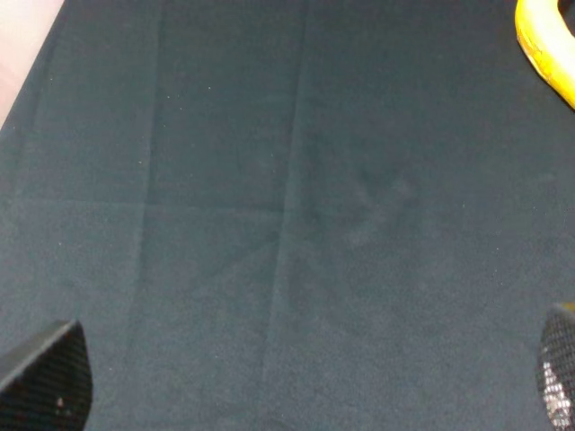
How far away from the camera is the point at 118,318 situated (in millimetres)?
354

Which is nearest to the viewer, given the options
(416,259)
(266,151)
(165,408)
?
(165,408)

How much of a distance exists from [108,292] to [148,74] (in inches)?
7.75

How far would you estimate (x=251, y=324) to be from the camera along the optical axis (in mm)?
355

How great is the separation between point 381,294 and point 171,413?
15.2 cm

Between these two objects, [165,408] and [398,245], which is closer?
[165,408]

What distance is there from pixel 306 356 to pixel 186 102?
230 mm

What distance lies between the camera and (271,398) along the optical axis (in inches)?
13.06

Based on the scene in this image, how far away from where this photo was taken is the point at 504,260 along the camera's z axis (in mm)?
383

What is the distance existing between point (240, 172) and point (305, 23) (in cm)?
17.5

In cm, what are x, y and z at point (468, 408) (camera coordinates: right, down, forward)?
(10.6, 11.5, 33.2)

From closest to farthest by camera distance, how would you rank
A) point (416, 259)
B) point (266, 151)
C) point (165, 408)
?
point (165, 408), point (416, 259), point (266, 151)

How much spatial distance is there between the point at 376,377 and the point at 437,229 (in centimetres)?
11.8

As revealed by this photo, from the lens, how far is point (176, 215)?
394 mm

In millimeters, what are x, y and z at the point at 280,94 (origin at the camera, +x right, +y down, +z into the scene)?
(-10, -104, 456)

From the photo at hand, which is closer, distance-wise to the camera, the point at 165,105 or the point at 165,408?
the point at 165,408

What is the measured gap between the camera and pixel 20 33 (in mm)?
490

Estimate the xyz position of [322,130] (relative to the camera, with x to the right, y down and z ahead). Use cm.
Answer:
(2.4, -7.1, 43.8)

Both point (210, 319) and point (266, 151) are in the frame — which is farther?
point (266, 151)

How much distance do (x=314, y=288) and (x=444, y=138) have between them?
0.17 meters

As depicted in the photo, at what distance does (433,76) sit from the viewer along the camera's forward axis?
1.545ft

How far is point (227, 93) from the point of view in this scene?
1.491 feet

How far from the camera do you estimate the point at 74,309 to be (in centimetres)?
35.7
